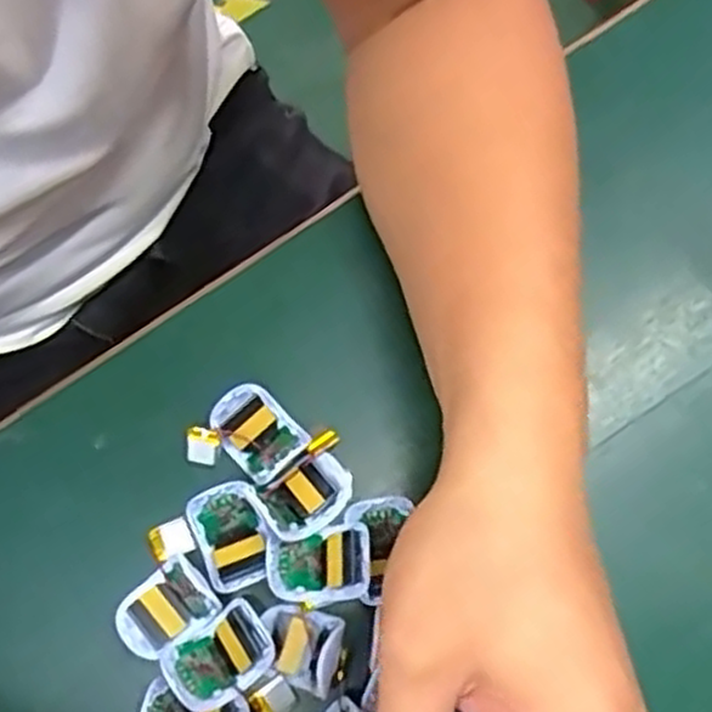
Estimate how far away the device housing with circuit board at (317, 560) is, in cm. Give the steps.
Endpoints: (265, 564), (370, 564)
Physical span ≈ 4.3 cm
Span in the image = 370 - 265 = 105 px
Focal length ≈ 850 px
Distance = focal length · physical span / span in the image = 850 · 4.3 / 105 = 34.8 cm
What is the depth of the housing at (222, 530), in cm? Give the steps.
Endpoints: (214, 486), (250, 586)
Physical span ≈ 4.4 cm
Span in the image = √((250 - 214)² + (586 - 486)²) = 106 px
Distance = focal length · physical span / span in the image = 850 · 4.4 / 106 = 35.3 cm
